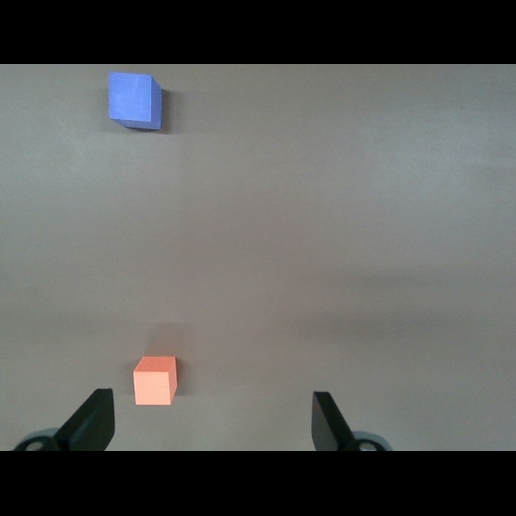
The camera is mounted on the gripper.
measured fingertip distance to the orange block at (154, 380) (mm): 441
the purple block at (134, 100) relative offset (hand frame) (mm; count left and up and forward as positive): 131, 266, 338
